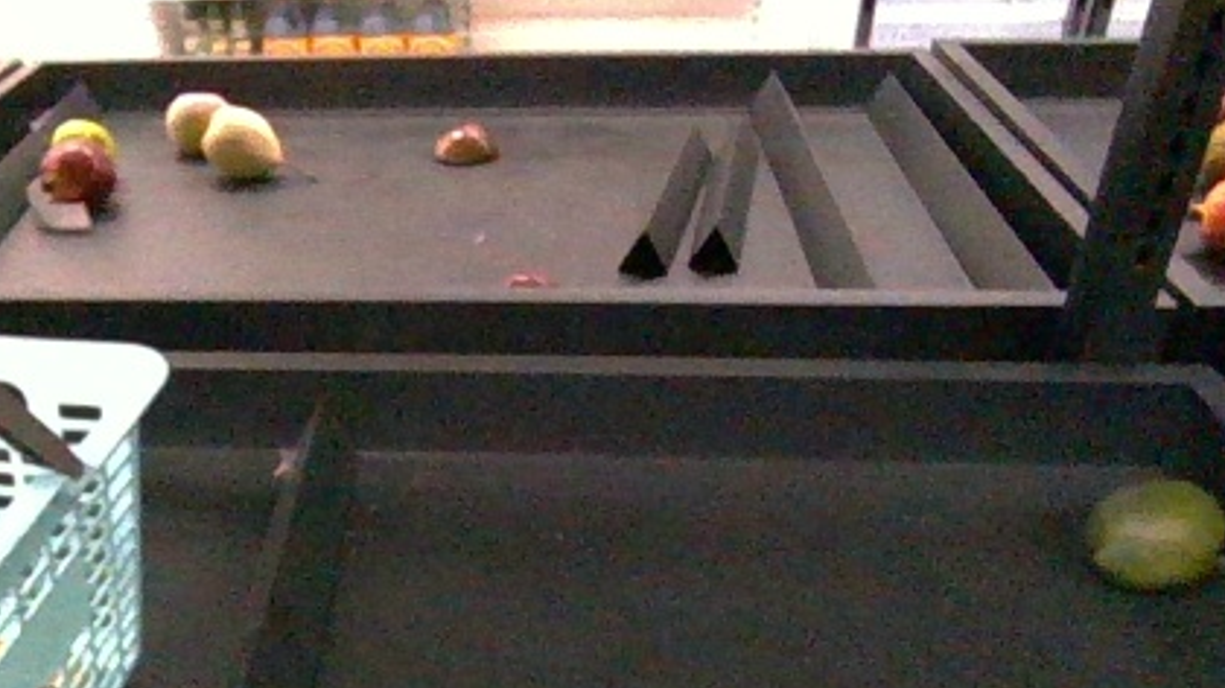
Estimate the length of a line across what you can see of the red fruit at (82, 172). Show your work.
Physical size ≈ 7.4 cm
Edges: (42, 163), (116, 180)
Size in pixels = √((116 - 42)² + (180 - 163)²) = 76 px
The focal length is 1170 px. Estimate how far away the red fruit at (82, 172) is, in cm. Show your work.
Depth = focal length × physical size / size in pixels = 1170 × 7.4 / 76 = 113.9 cm
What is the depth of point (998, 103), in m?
1.181
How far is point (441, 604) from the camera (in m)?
0.738
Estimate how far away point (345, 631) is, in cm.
71.7
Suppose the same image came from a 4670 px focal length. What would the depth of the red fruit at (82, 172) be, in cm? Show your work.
Depth = focal length × physical size / size in pixels = 4670 × 7.4 / 76 = 454.7 cm
